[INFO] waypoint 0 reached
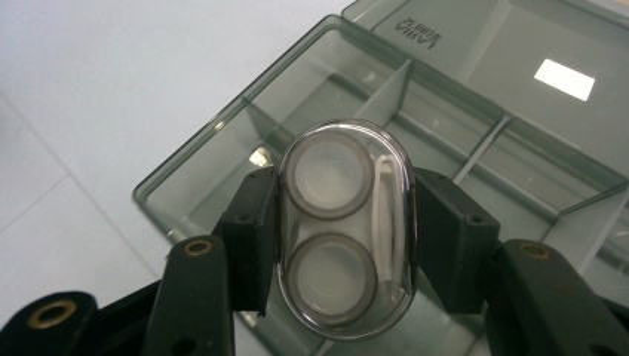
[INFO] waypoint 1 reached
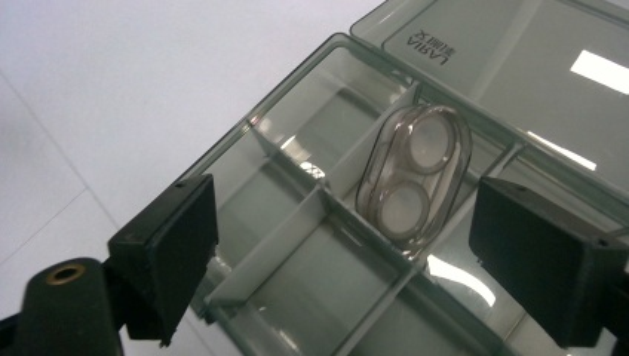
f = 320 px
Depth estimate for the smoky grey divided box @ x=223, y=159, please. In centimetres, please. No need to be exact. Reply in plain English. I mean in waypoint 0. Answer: Roughly 17 centimetres.
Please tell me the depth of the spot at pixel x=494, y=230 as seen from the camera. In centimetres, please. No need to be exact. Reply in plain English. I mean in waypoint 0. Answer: Close to 7 centimetres.
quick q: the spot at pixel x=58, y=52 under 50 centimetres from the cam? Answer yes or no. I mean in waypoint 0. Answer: Yes
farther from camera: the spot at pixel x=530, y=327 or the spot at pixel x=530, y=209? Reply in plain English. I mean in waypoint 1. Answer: The spot at pixel x=530, y=327, it's more distant.
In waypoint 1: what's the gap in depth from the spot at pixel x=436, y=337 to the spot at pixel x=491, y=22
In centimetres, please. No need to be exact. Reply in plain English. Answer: It's 5 centimetres deeper.
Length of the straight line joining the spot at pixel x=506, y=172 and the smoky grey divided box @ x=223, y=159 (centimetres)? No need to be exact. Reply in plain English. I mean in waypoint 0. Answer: Around 15 centimetres.
